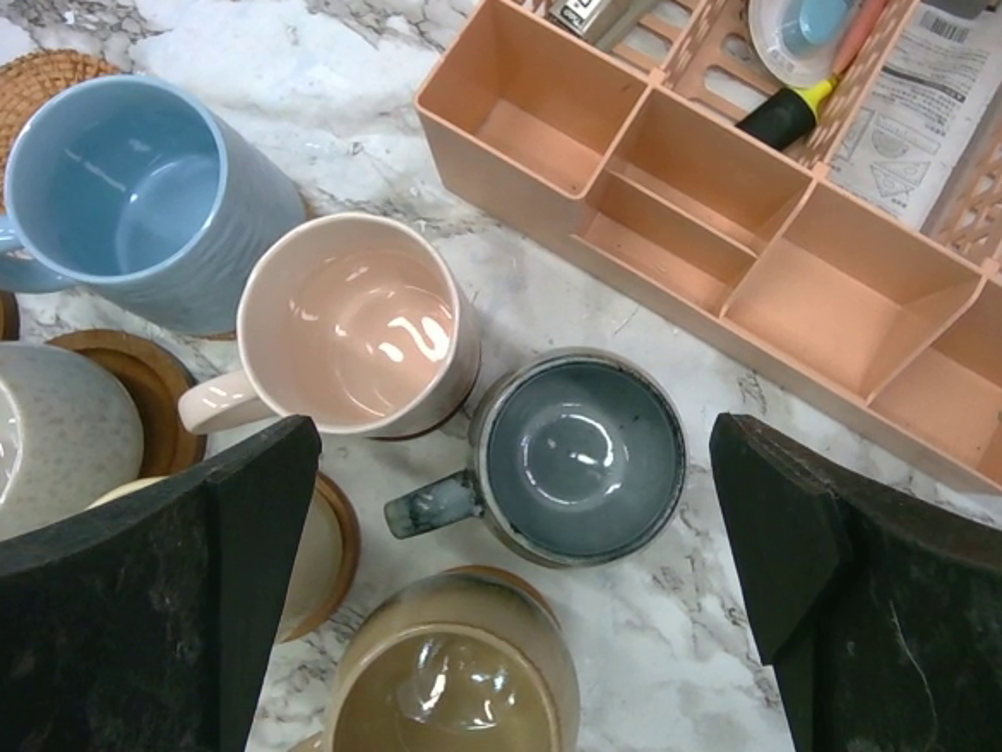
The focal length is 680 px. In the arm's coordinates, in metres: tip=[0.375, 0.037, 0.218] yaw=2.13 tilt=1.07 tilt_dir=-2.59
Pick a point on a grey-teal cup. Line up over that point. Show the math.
Grey-teal cup: pixel (572, 473)
Spot straight below the gripper: (519, 451)
Offset right in the image: about 0.026 m
Offset up in the image: about -0.011 m
Image right, in the arm's axes = (cos(yaw), sin(yaw)) = (cos(2.13), sin(2.13)) = (-0.531, 0.848)
Image up, in the arm's axes = (-sin(yaw), cos(yaw)) = (-0.848, -0.531)
Move = offset right * image right + offset up * image up = 0.026 * (-0.531, 0.848) + (-0.011) * (-0.848, -0.531) = (-0.004, 0.028) m
New position = tip + move = (0.375, 0.037) + (-0.004, 0.028) = (0.371, 0.065) m
Length of the move = sqrt((-0.004)^2 + 0.028^2) = 0.028 m
Lined up before the move (within 0.02 m)? 0.028 >= 0.02, so no
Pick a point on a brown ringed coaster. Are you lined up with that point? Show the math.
Brown ringed coaster: pixel (151, 374)
Spot straight below the gripper: (519, 451)
Offset right in the image: about -0.187 m
Offset up in the image: about 0.042 m
Image right, in the arm's axes = (cos(yaw), sin(yaw)) = (cos(2.13), sin(2.13)) = (-0.531, 0.848)
Image up, in the arm's axes = (-sin(yaw), cos(yaw)) = (-0.848, -0.531)
Move = offset right * image right + offset up * image up = -0.187 * (-0.531, 0.848) + 0.042 * (-0.848, -0.531) = (0.064, -0.181) m
New position = tip + move = (0.375, 0.037) + (0.064, -0.181) = (0.439, -0.144) m
Length of the move = sqrt(0.064^2 + (-0.181)^2) = 0.192 m
Lined up (within 0.02 m)? 0.192 >= 0.02, so no
